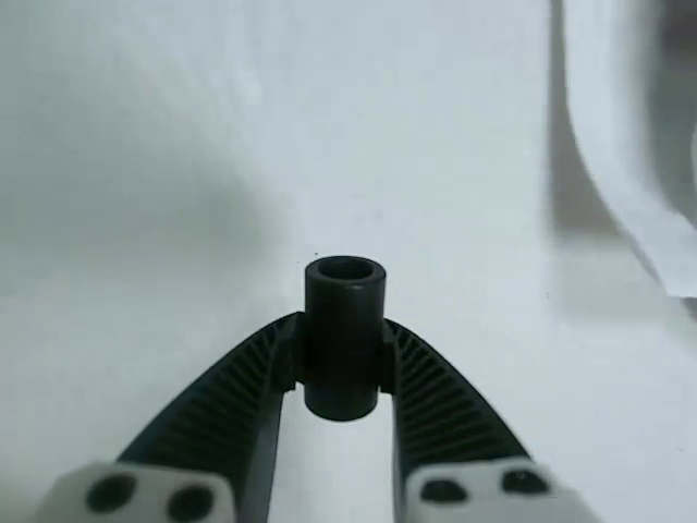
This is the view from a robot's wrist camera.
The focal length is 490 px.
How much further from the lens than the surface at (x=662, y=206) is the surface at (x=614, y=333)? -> 24mm.
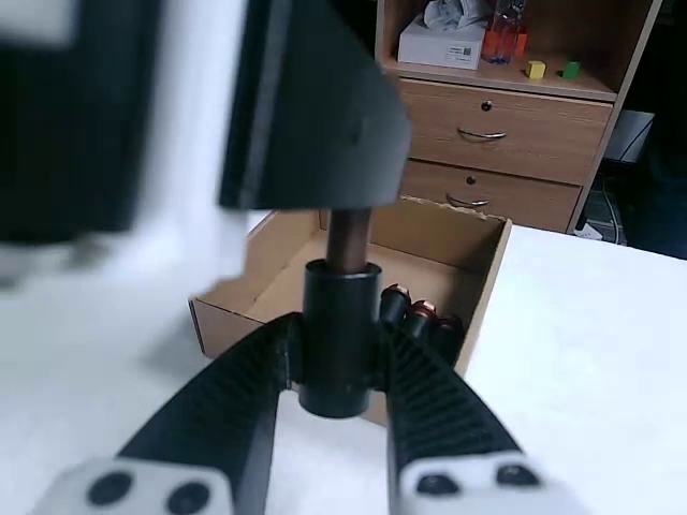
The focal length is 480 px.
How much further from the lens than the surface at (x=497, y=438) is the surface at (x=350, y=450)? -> 156mm.
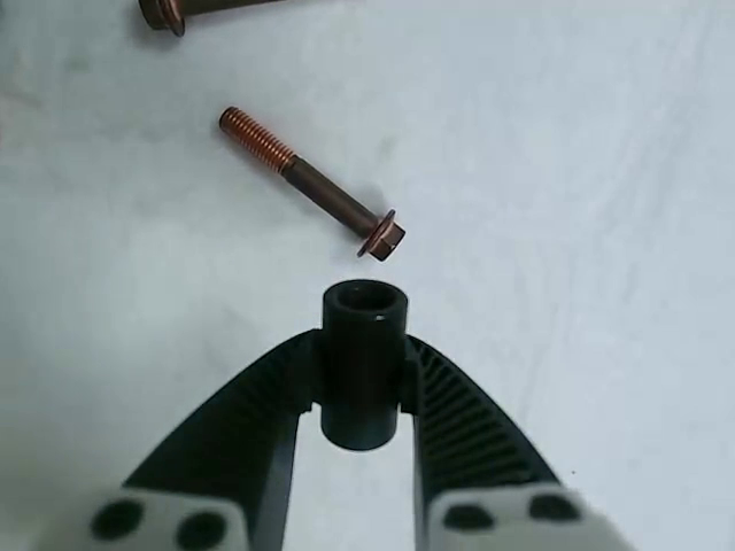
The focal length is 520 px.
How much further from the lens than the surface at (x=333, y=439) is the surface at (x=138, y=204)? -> 53mm.
